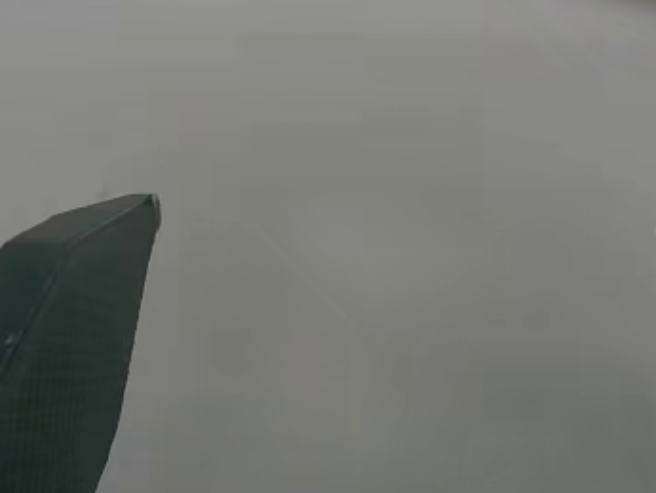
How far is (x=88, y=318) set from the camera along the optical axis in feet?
0.257

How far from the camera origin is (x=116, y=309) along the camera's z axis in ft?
0.289

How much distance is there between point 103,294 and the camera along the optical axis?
8.3cm

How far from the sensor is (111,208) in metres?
0.094

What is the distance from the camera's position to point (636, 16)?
0.145 meters
